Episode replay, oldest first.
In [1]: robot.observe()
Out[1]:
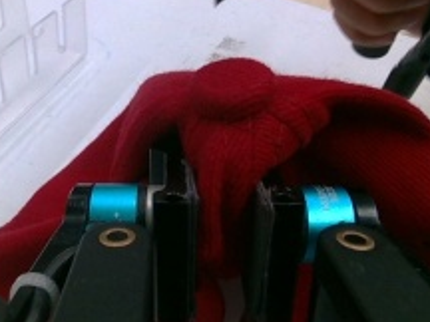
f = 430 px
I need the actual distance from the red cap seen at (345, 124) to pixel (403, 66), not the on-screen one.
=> approx. 2.7 inches
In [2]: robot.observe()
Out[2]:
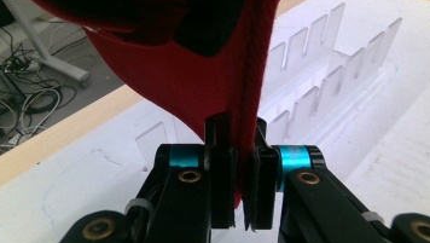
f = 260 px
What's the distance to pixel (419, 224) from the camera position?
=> approx. 2.3 inches
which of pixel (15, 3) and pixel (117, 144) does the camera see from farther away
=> pixel (15, 3)
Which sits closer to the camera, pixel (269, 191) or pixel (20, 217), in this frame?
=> pixel (269, 191)
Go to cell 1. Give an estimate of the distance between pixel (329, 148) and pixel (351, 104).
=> approx. 0.4 inches
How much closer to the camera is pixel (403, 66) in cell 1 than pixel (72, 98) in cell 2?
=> 46.9 inches
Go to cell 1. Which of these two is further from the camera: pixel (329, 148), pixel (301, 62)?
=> pixel (301, 62)
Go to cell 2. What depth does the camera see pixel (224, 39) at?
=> approx. 3.2 inches
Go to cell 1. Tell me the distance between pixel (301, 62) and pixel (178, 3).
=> approx. 6.0 inches
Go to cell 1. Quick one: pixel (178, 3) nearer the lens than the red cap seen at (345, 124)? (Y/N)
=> N
